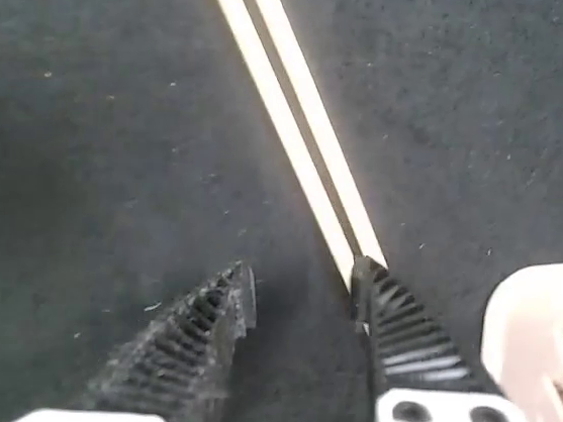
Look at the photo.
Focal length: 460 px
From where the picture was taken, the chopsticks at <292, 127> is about 13.8 cm away.
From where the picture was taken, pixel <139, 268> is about 13.7 cm away.
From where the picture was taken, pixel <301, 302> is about 15.4 cm away.
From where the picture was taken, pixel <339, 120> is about 14.1 cm away.
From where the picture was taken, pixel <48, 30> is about 11.6 cm away.
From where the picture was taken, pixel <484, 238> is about 16.6 cm away.
